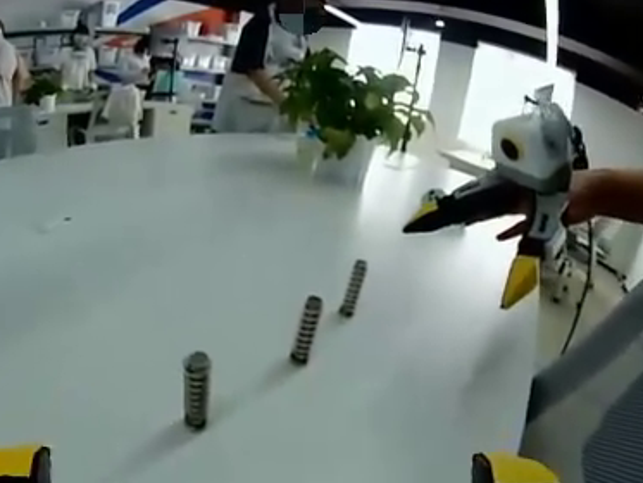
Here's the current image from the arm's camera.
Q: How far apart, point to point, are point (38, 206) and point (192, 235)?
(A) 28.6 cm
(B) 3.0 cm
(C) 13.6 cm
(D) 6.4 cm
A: (A) 28.6 cm
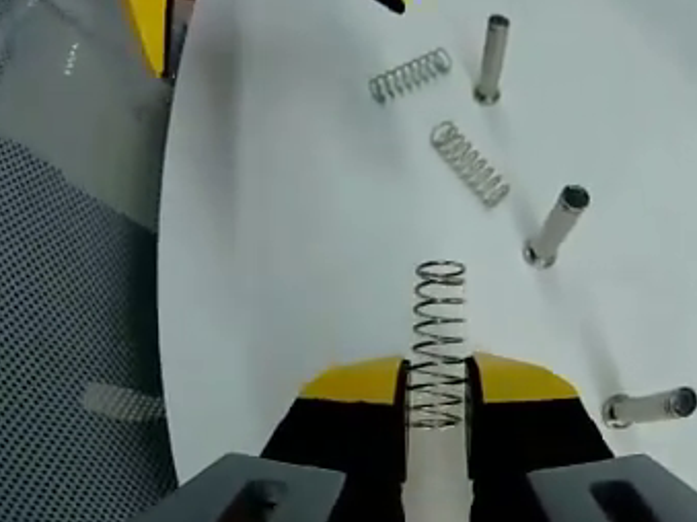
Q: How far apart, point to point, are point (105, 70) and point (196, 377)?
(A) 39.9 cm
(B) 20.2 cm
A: (B) 20.2 cm
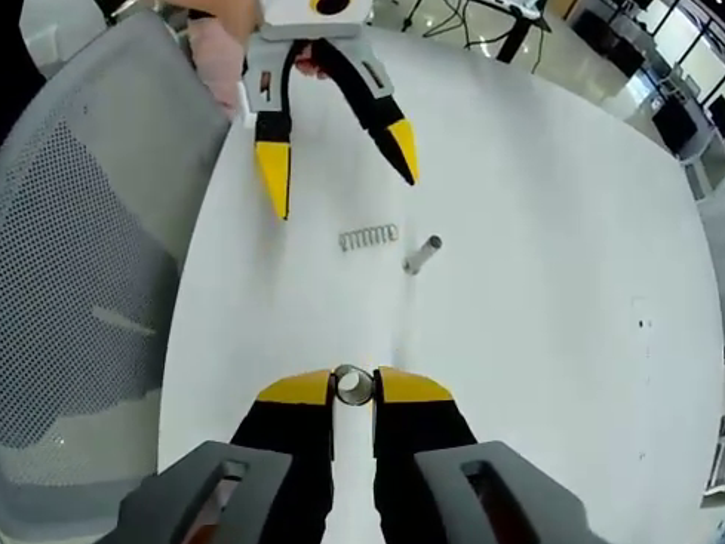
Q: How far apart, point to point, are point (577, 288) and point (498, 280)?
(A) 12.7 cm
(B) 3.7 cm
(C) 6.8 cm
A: (A) 12.7 cm
